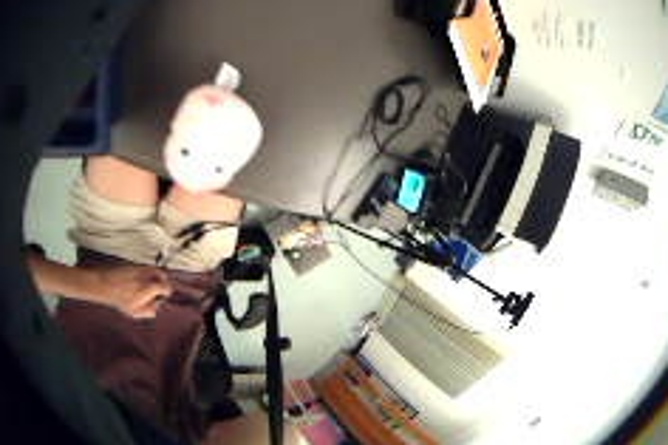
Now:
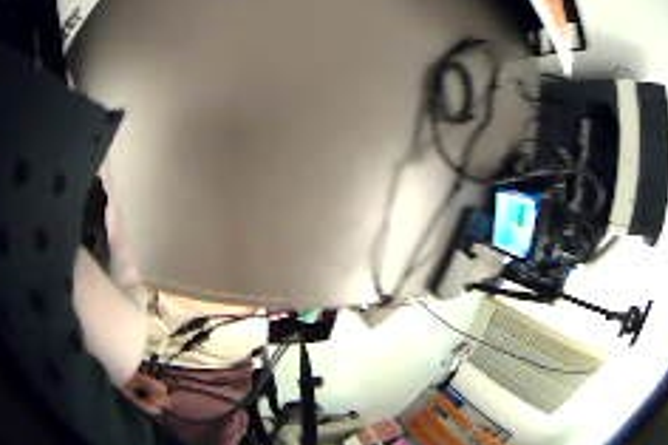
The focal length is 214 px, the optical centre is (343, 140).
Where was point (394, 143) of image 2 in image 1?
[350, 126]
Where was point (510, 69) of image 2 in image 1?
[435, 99]
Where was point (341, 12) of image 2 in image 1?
[342, 52]
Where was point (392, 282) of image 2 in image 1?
[333, 203]
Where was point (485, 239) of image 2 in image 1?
[393, 197]
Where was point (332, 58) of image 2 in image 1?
[332, 77]
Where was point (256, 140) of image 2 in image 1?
[287, 111]
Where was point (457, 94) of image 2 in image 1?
[392, 107]
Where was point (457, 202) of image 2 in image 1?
[377, 167]
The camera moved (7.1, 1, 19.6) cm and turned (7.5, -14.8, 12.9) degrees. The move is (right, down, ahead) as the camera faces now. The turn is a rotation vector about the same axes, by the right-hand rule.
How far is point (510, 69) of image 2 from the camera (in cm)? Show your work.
In image 1: (435, 99)
Lens distortion: too large to triangulate
Estimated depth ~ 33.3 cm
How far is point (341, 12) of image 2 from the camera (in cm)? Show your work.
In image 1: (342, 52)
Lens distortion: too large to triangulate
Estimated depth ~ 20.0 cm
